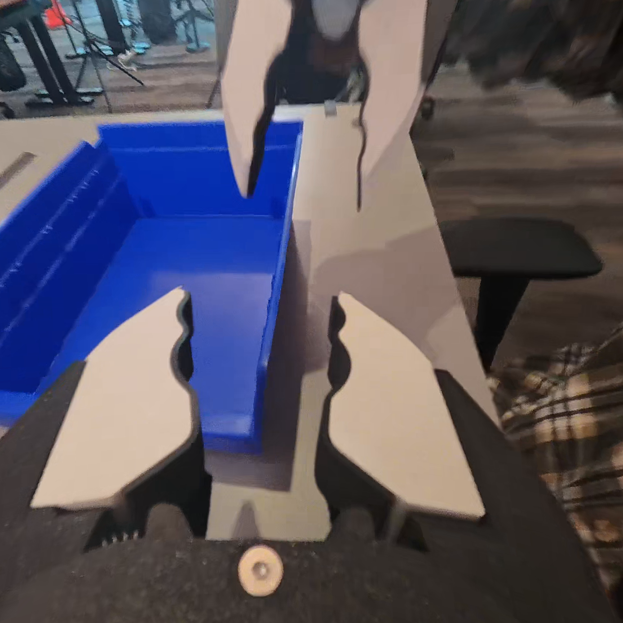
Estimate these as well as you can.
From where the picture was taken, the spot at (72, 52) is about 3.53m away.
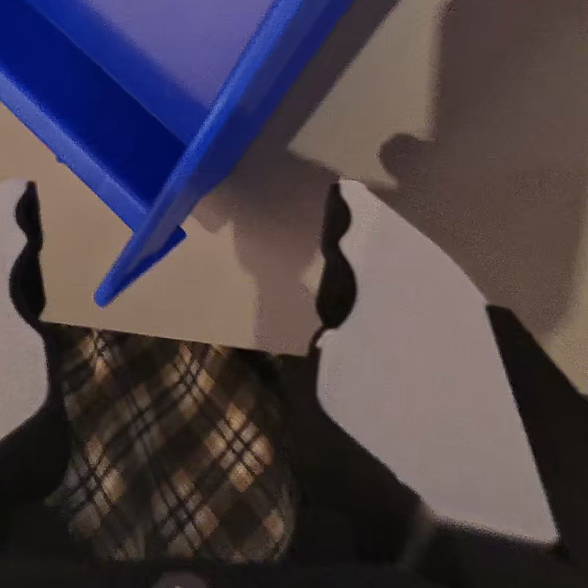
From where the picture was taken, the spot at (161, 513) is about 0.40m away.
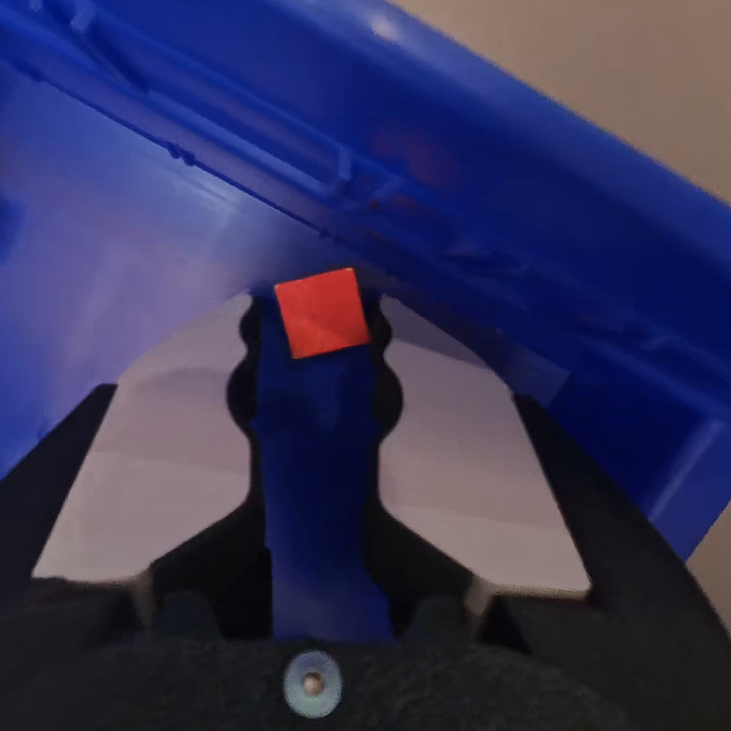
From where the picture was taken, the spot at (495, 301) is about 0.11m away.
